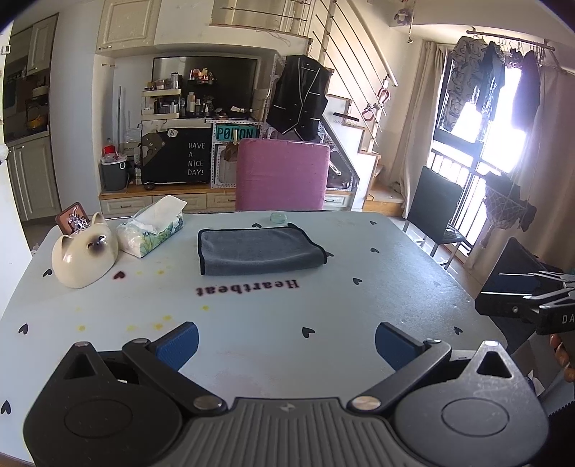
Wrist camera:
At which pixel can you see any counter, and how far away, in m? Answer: column 360, row 252, 0.743 m
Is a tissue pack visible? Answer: yes
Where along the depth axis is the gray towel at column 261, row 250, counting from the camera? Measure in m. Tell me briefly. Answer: I'd estimate 0.657 m.
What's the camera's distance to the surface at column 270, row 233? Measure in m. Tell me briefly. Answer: Looks like 0.731 m.
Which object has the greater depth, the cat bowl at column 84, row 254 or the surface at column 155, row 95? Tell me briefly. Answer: The surface at column 155, row 95 lies farther out.
